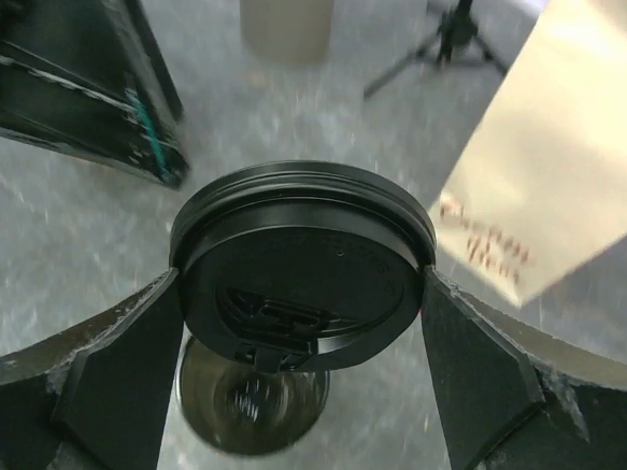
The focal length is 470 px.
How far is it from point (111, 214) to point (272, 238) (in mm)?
336

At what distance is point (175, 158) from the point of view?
0.18 m

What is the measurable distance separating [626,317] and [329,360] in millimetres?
361

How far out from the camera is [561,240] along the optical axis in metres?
0.33

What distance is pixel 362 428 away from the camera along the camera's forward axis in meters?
0.35

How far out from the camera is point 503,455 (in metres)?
0.09

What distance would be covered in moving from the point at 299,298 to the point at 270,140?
345mm

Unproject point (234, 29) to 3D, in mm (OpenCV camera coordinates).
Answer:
(-93, -244, 545)

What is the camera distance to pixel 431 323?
0.444ft

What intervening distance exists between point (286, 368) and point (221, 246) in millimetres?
67

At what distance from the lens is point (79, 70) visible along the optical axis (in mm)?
153

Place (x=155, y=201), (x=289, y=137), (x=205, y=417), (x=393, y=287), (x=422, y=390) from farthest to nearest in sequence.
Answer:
(x=289, y=137) > (x=155, y=201) > (x=422, y=390) > (x=205, y=417) > (x=393, y=287)

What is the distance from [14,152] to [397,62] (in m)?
0.42

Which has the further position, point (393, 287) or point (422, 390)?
point (422, 390)

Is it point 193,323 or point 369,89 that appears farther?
point 369,89

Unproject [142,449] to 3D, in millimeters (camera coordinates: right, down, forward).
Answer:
(-39, 49, 107)

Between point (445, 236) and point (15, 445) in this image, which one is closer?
point (15, 445)

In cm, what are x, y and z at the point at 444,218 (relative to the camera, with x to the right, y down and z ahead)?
(11.2, -1.4, 39.9)

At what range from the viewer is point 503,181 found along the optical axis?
0.33 metres

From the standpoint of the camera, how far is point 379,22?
572mm

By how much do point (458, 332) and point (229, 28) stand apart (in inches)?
20.75

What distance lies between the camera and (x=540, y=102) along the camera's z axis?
0.869ft

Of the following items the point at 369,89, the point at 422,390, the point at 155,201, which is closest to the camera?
the point at 422,390
